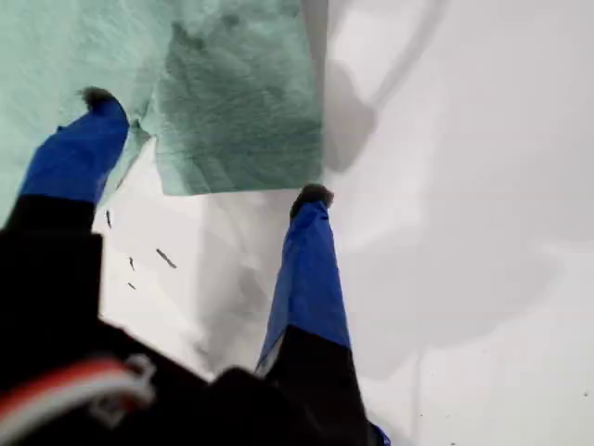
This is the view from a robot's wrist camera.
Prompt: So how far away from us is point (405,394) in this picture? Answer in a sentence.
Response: The camera is separated from point (405,394) by 10.0in.

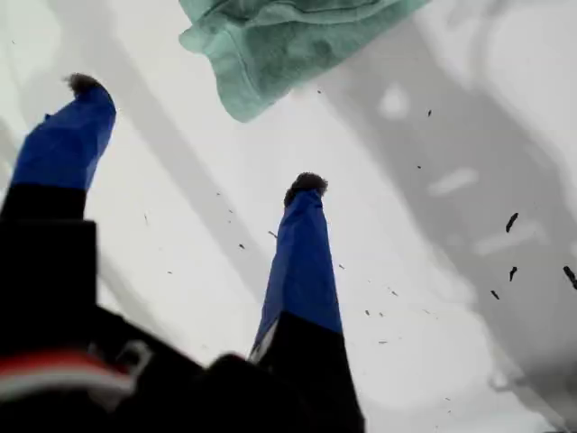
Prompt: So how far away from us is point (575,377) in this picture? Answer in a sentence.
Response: The camera is separated from point (575,377) by 9.3in.

